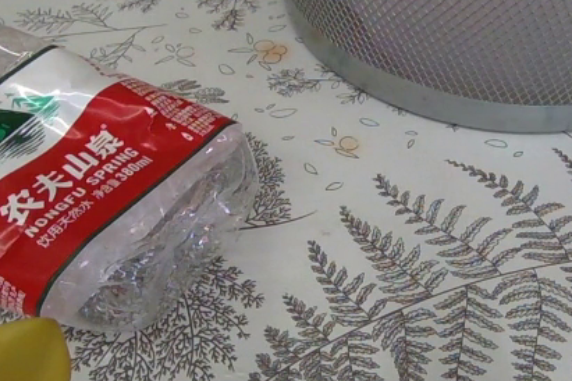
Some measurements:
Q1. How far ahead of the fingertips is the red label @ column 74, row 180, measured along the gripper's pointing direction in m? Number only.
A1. 0.069

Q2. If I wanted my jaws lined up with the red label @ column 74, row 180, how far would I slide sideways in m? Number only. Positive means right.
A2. -0.075

